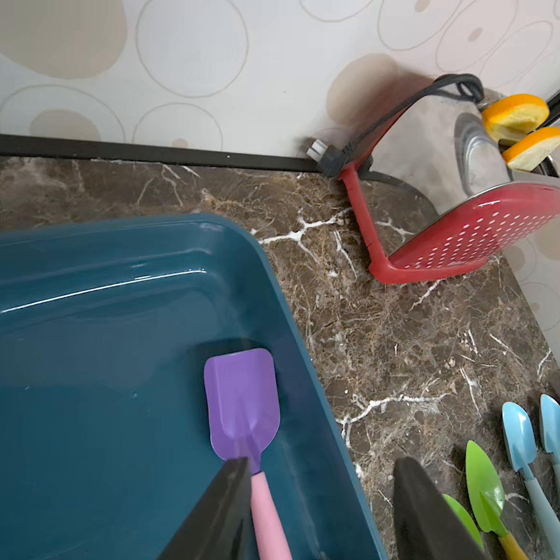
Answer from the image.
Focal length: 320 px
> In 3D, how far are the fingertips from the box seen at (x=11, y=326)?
272 millimetres.
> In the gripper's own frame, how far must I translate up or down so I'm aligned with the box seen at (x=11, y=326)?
43 millimetres down.
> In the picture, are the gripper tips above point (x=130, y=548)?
Yes.
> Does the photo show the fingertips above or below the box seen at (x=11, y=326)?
Below.
